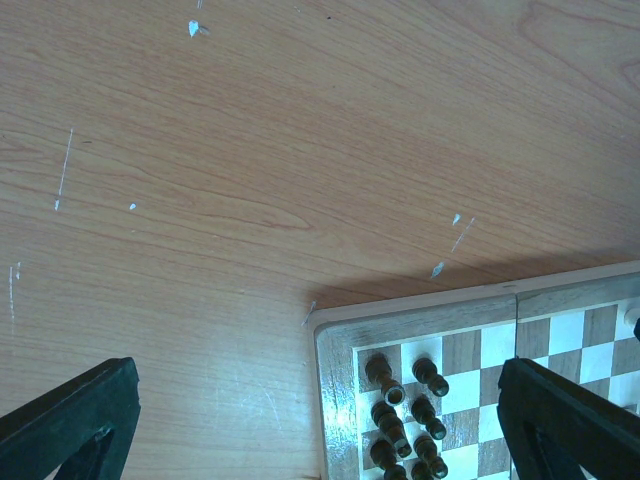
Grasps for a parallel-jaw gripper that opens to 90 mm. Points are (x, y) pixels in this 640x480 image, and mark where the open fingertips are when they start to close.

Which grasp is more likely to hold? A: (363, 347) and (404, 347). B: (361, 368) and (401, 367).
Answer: B

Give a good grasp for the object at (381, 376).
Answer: [[354, 375], [406, 373]]

